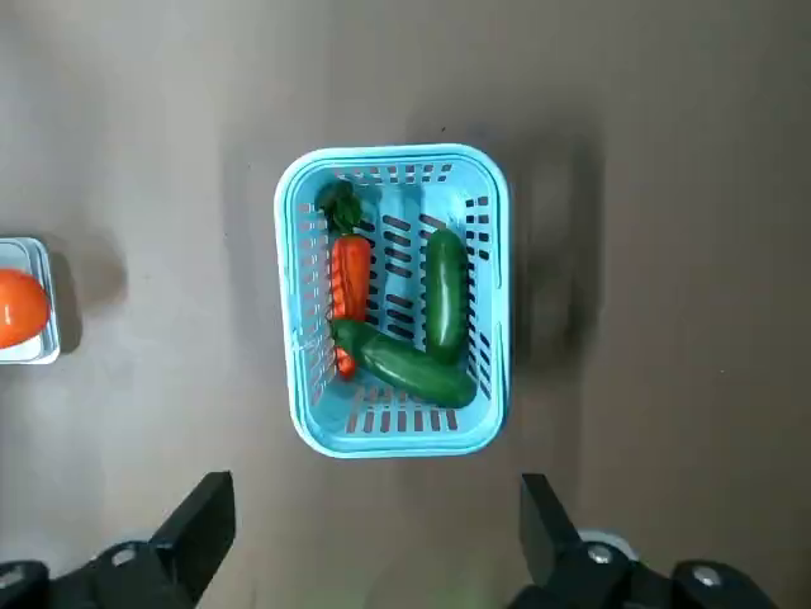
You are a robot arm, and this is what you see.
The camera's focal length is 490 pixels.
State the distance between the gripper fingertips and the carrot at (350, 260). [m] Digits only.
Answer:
0.394
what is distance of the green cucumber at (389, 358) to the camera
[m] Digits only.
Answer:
0.513
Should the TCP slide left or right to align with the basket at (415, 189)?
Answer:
right
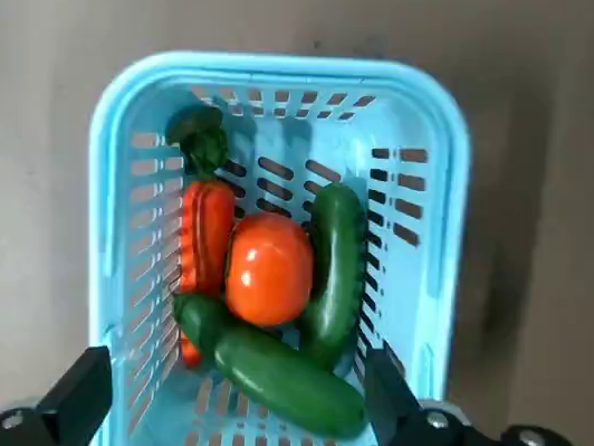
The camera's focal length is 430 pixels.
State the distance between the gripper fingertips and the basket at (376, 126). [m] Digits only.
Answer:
0.203
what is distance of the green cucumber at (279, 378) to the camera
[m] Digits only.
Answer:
0.316
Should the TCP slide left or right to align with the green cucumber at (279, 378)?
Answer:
right
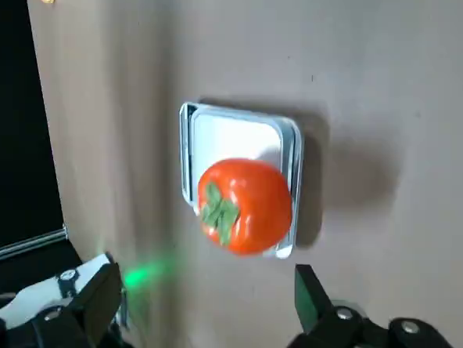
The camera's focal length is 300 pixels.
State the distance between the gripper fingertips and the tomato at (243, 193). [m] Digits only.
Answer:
0.082
